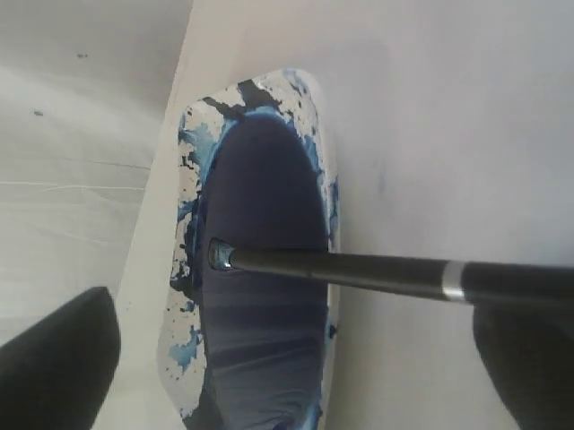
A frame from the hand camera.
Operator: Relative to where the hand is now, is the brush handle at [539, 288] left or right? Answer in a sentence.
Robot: For alignment with the brush handle at [539, 288], the direction of travel is right.
